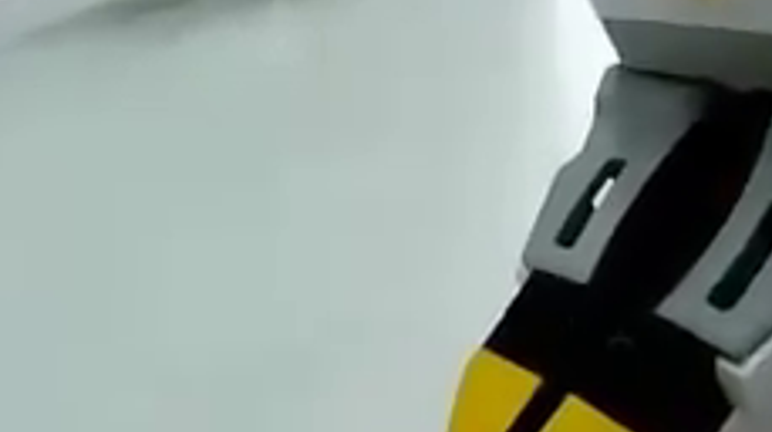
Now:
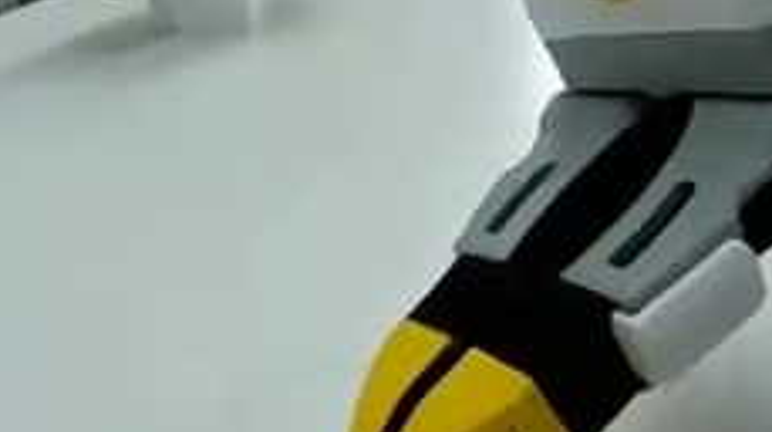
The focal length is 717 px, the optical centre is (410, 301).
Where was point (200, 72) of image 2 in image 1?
[224, 35]
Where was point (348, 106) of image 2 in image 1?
[380, 66]
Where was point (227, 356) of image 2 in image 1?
[251, 301]
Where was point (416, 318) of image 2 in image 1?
moved
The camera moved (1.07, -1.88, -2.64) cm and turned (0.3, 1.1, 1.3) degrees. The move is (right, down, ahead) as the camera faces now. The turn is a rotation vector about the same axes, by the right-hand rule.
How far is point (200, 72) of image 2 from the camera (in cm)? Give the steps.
Match in image 1: (224, 35)
Lens distortion: too large to triangulate
Depth by eye ≈ 60.7 cm
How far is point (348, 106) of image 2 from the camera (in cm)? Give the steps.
Match in image 1: (380, 66)
Lens distortion: too large to triangulate
Depth by eye ≈ 50.9 cm
